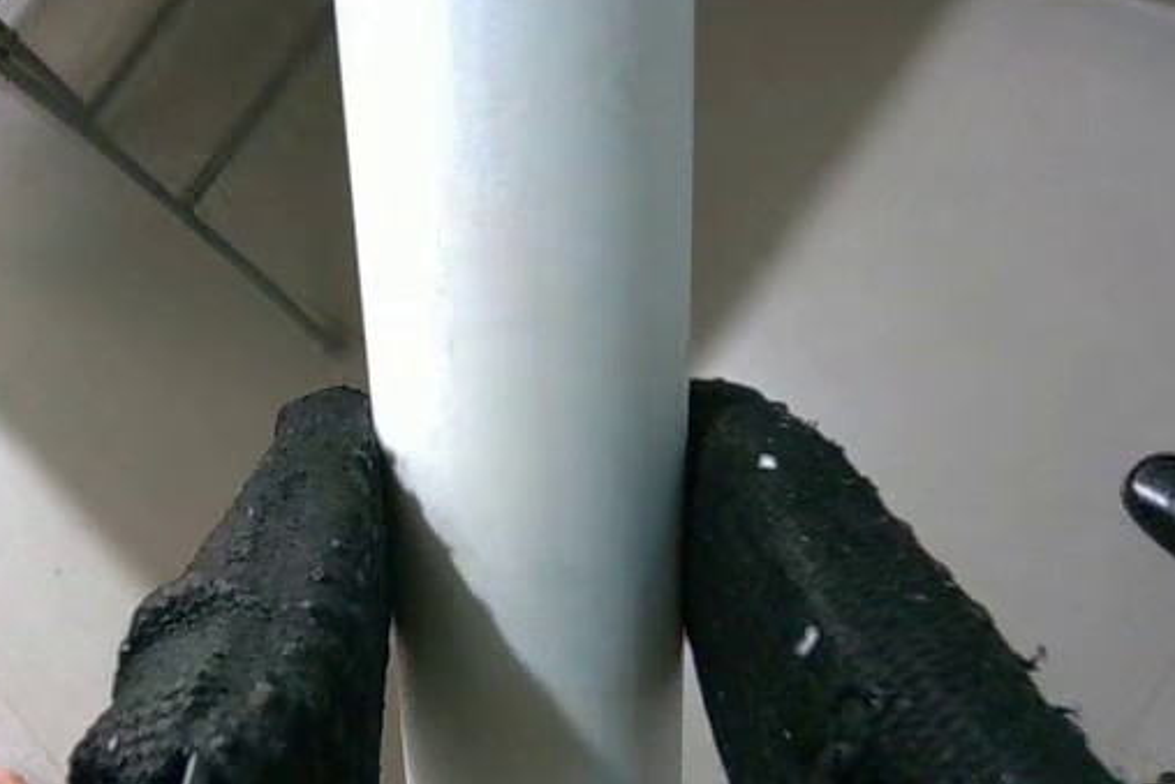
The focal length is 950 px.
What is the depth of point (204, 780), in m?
0.053
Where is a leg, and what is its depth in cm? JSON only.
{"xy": [512, 132], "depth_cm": 7.0}
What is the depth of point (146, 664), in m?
0.060
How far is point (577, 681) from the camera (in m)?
0.081
